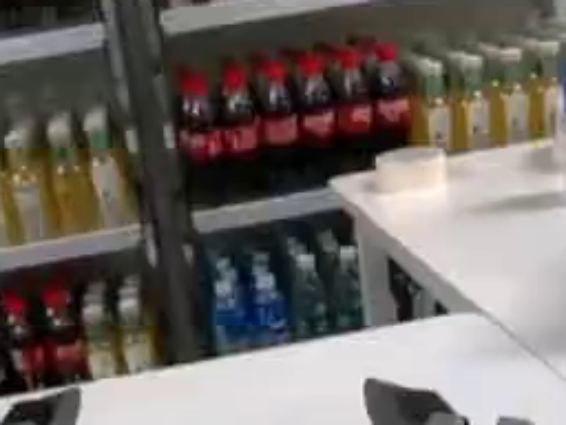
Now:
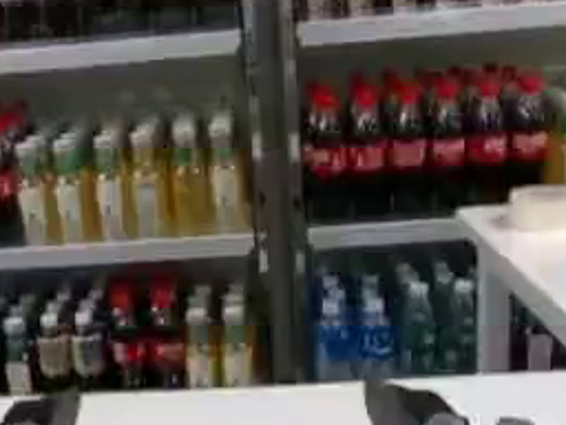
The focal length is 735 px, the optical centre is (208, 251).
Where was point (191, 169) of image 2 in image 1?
[70, 167]
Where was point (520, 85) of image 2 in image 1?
[379, 54]
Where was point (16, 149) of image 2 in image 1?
out of view
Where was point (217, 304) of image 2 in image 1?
[112, 299]
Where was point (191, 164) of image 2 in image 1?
[69, 163]
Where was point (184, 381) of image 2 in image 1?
[88, 380]
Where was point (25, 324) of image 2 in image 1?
out of view
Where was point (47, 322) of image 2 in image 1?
out of view
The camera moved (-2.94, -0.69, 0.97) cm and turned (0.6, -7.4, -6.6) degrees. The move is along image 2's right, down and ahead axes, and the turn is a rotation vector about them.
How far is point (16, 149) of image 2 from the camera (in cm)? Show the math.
In image 1: out of view, so can't triangulate
Depth ≈ 136.6 cm
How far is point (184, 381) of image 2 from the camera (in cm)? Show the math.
In image 1: (88, 380)
Lens distortion: small
Without the rotation = (88, 380) rotated by (-0.6, 7.4, 6.6) degrees = (169, 377)
Shift in x = 169 − 184 = -15 px
Pixels from centre = 169 − 208 = -39 px
Depth = (focal length × move right − pixels from centre × move ahead) ÷ shift = (735 × (-2.94) − (-39) × 0.97) ÷ (-15) = (-2160.9 − (-37.83)) ÷ (-15) = -2123.07 ÷ (-15) = 141.5 cm
